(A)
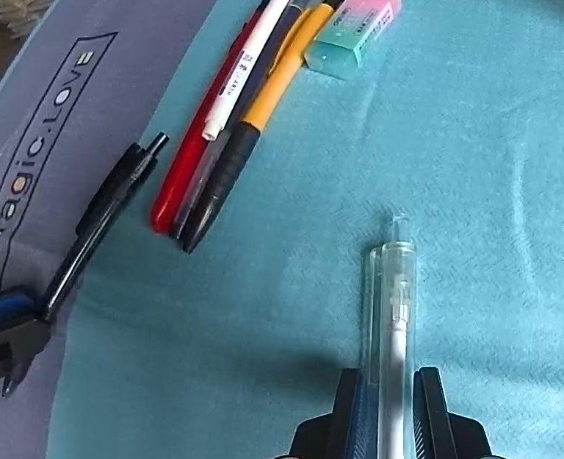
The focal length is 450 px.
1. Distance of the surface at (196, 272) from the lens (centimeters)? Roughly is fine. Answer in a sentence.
It's about 16 centimeters away.
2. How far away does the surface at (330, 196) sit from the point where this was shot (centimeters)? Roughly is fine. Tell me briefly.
Maybe 16 centimeters.
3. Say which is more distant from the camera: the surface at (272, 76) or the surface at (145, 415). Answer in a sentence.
The surface at (272, 76) is the farther one.
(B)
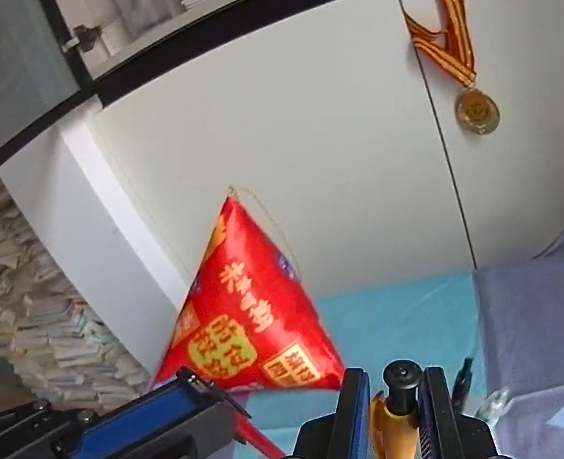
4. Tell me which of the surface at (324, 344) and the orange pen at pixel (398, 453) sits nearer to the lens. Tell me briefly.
the orange pen at pixel (398, 453)
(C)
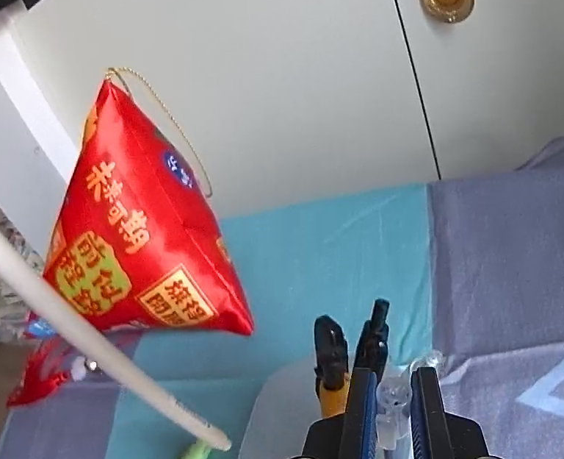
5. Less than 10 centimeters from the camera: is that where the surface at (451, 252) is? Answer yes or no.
no
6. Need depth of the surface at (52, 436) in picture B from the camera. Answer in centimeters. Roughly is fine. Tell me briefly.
Roughly 14 centimeters from the viewpoint.
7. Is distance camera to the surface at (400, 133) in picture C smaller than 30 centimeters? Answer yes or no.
no
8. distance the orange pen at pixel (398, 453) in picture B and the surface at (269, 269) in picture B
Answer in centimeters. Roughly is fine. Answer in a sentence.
The distance is about 31 centimeters.
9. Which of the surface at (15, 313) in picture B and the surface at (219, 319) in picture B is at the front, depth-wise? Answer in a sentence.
The surface at (219, 319) in picture B is closer to the camera.
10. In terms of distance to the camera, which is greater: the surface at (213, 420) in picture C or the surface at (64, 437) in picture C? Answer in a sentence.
The surface at (64, 437) in picture C lies farther out.
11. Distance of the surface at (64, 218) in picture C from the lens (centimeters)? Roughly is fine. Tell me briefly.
Depth: 31 centimeters.
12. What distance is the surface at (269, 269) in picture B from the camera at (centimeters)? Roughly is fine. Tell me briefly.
About 42 centimeters from the camera.
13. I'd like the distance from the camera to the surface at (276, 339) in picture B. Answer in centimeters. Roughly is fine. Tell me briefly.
Somewhere near 41 centimeters.
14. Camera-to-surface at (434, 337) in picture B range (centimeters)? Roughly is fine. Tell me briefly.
Somewhere near 42 centimeters.
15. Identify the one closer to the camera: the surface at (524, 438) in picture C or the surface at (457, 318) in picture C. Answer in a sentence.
The surface at (524, 438) in picture C is closer.
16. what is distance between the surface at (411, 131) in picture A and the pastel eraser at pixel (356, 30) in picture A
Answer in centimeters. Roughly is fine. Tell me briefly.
Approximately 5 centimeters.
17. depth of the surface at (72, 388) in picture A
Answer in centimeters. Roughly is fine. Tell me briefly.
Roughly 17 centimeters from the viewpoint.
